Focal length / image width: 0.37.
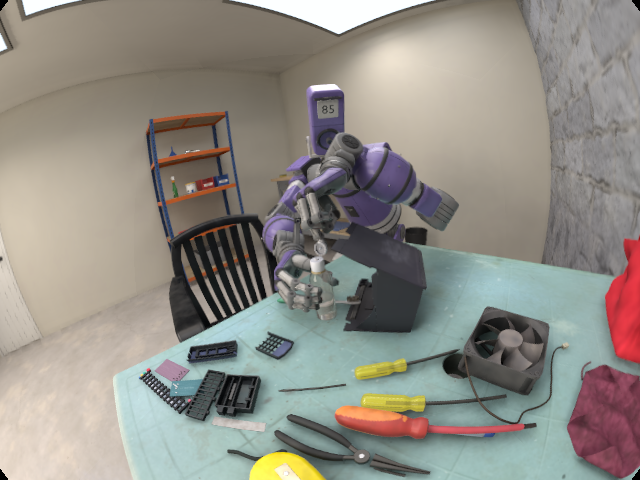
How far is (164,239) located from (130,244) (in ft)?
1.417

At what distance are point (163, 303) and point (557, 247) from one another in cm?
340.6

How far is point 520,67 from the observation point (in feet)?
3.721

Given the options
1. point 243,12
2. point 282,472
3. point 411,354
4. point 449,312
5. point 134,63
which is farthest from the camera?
point 134,63

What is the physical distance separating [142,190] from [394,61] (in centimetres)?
310.5

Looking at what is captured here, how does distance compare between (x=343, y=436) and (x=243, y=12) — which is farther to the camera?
(x=243, y=12)

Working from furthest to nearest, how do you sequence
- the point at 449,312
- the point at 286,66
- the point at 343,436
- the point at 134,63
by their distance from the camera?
the point at 286,66 > the point at 134,63 > the point at 449,312 > the point at 343,436

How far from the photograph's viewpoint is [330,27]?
1.856m

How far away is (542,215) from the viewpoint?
147.3 cm

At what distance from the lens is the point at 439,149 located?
6.657 ft

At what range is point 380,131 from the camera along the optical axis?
7.903 feet

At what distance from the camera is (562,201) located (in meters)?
1.003

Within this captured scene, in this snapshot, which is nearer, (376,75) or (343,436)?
(343,436)

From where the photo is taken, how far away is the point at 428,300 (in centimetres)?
42.5

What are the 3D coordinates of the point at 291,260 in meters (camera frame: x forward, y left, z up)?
(0.459, 0.056, -0.040)

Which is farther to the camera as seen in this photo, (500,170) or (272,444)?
(500,170)

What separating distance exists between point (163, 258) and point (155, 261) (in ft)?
0.357

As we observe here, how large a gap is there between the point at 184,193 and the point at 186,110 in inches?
41.30

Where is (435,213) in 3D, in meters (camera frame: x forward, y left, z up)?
(0.533, -0.284, 0.065)

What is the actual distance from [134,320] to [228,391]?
86.59 inches

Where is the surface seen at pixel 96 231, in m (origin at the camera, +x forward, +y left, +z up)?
(1.750, 2.412, 0.092)

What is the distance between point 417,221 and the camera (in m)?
2.471

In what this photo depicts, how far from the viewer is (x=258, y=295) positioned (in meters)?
1.970
